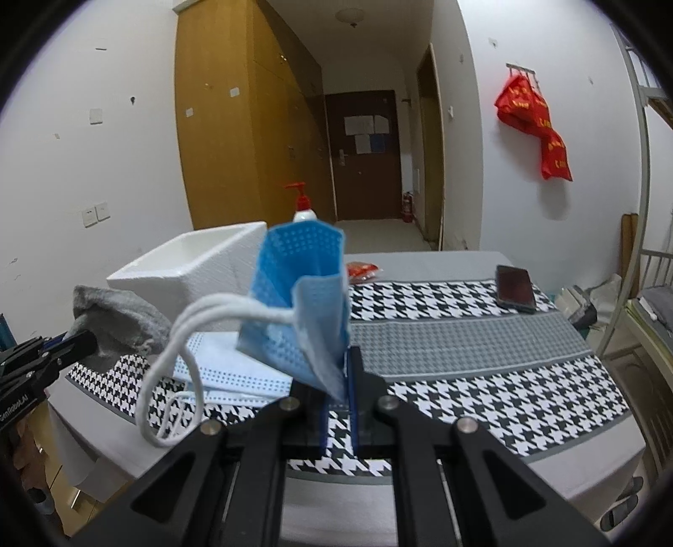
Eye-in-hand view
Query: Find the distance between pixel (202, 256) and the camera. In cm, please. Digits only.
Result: 23.5
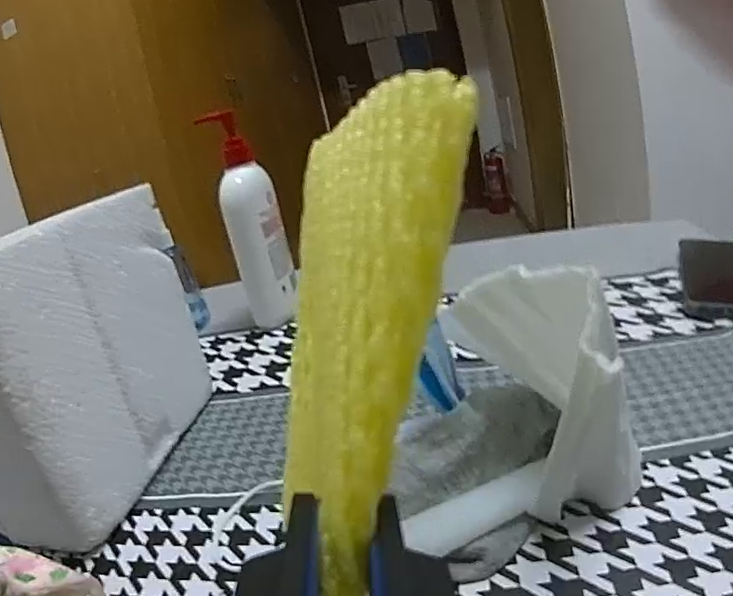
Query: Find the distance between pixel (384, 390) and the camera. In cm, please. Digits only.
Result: 9.4
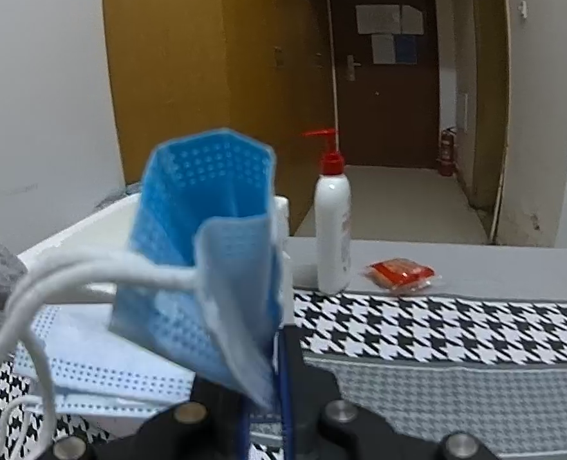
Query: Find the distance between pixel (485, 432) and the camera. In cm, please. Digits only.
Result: 26.9
